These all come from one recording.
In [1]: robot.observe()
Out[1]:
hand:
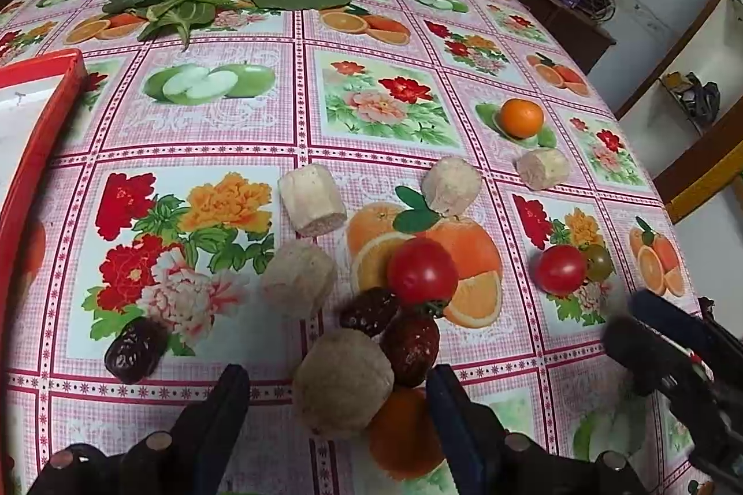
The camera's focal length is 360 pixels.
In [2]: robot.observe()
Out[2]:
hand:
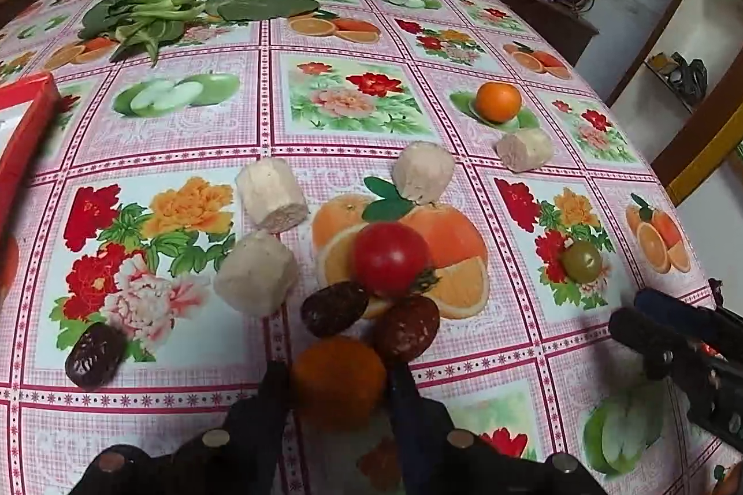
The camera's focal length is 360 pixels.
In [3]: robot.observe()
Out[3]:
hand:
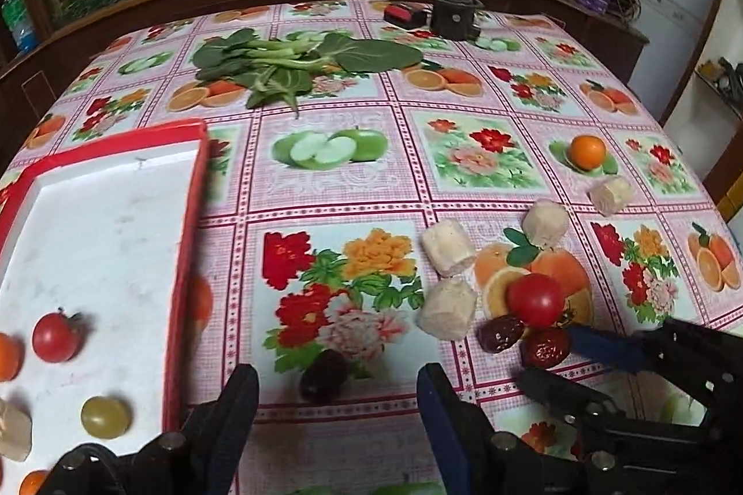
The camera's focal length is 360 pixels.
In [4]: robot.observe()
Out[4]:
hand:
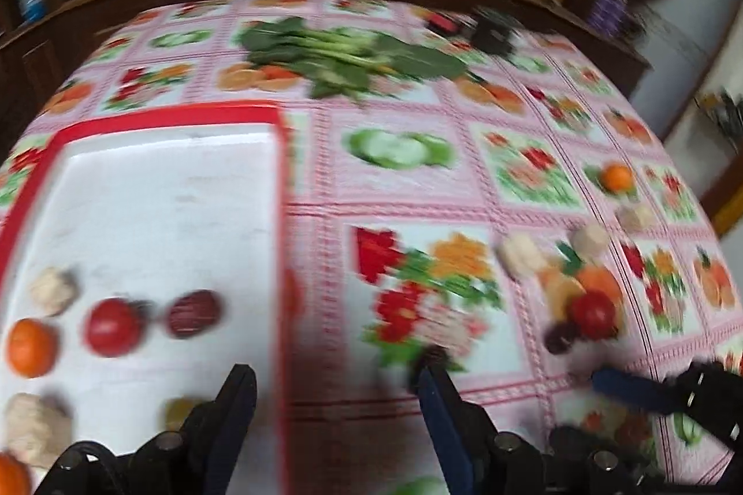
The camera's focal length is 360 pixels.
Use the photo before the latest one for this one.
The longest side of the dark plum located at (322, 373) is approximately 0.027 m.
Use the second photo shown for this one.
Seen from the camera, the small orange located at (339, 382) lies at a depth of 0.108 m.
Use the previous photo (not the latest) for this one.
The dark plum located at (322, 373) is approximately 0.019 m in width.
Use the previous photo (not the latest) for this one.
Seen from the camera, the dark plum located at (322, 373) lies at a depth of 0.158 m.
